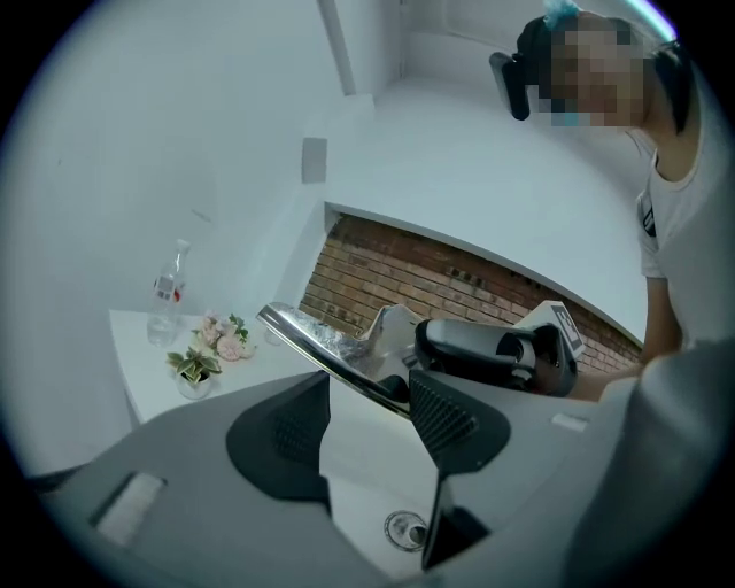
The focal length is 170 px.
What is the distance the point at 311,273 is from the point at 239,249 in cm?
39.8

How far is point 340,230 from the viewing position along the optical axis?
0.948 metres

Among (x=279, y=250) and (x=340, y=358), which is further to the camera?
(x=279, y=250)

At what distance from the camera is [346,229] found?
94.4 centimetres

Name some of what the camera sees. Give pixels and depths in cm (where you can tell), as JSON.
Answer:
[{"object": "clip", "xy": [326, 341], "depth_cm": 10.0}, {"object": "clear bottle", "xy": [168, 287]}]

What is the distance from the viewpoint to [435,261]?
858mm

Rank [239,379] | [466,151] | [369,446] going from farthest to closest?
1. [466,151]
2. [239,379]
3. [369,446]

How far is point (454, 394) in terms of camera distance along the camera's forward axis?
6.1 cm

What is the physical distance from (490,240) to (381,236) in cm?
54.5

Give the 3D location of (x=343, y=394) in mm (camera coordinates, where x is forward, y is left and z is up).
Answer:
(430, 74, -277)

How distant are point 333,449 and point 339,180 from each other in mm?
1042

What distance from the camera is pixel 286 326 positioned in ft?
0.322

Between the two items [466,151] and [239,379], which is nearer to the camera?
[239,379]

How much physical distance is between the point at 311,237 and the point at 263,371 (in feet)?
2.223

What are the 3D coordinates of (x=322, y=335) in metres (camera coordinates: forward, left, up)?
(0.101, 0.029, -0.026)

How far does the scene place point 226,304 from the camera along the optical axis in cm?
61.9

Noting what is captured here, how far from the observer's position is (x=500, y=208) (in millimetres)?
697

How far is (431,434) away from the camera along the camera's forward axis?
0.230 ft
